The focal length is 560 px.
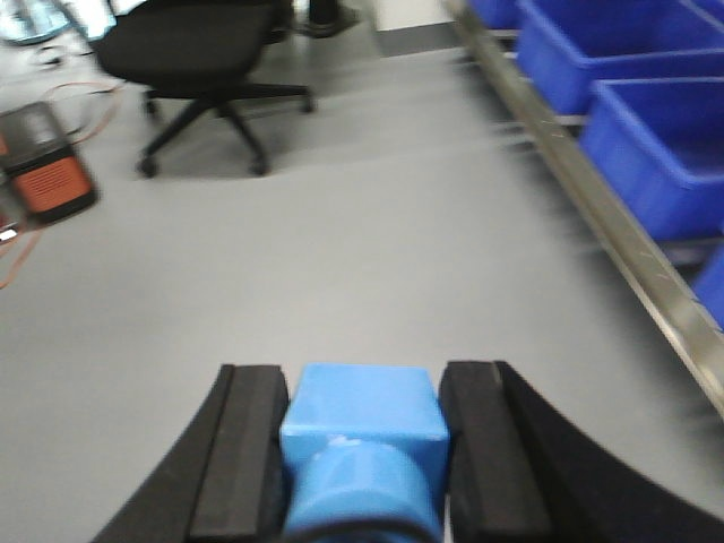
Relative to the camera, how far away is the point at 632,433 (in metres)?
1.238

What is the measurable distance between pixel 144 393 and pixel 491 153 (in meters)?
1.300

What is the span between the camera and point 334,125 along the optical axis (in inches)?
81.61

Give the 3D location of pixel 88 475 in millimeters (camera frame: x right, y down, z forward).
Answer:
(-584, 482, 1232)

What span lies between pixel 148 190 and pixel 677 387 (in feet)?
5.288

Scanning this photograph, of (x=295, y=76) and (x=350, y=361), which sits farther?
(x=295, y=76)

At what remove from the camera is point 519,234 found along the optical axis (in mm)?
1654

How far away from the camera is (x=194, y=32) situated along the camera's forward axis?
1.707 meters

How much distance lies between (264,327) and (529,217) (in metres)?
0.849

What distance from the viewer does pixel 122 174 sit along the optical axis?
6.346 ft

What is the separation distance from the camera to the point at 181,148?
79.41 inches

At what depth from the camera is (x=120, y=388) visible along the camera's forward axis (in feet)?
4.497

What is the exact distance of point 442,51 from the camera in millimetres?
2382

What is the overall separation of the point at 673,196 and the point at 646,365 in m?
0.476

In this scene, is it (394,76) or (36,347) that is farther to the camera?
(394,76)

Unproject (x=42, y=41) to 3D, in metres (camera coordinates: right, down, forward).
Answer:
(-1.449, -0.970, 2.610)

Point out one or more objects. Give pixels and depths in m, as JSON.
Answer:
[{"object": "blue block", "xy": [362, 413], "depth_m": 0.107}]

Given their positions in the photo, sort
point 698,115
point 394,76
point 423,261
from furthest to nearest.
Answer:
point 394,76, point 423,261, point 698,115
